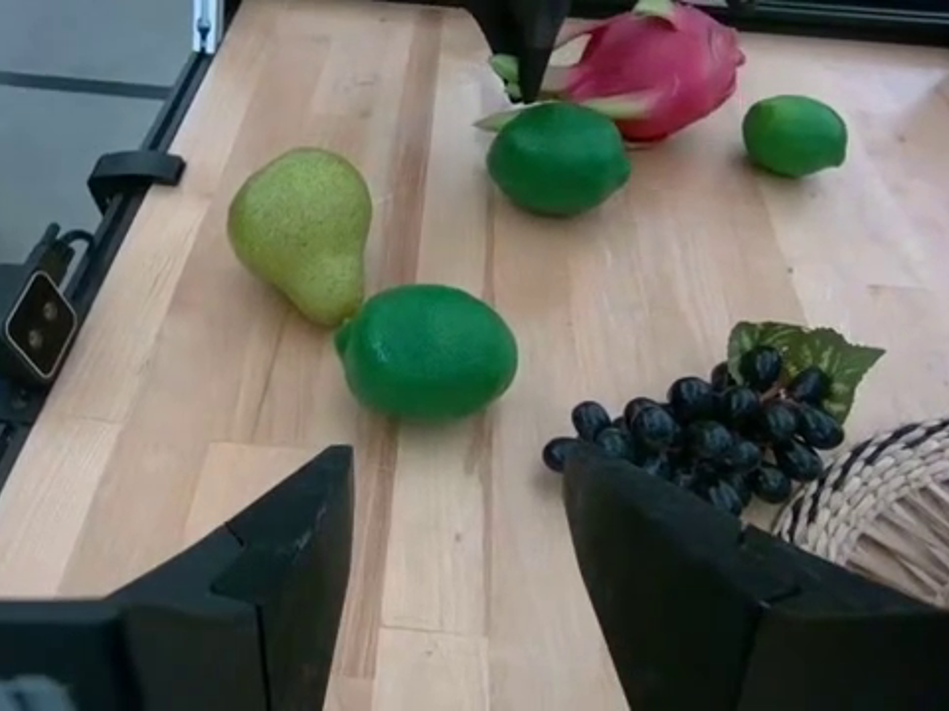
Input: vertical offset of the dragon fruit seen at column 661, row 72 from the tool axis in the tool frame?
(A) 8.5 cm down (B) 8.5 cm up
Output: (B)
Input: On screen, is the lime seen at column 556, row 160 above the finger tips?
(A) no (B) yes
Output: (B)
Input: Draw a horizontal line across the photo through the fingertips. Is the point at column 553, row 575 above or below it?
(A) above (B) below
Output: (B)
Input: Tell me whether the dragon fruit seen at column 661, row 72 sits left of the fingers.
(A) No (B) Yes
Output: (A)
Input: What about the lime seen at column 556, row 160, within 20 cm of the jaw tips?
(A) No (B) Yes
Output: (A)
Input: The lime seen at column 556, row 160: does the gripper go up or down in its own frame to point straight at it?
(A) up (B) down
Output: (A)
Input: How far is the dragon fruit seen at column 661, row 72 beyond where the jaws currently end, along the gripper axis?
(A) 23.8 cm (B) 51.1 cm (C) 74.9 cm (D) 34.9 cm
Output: (D)
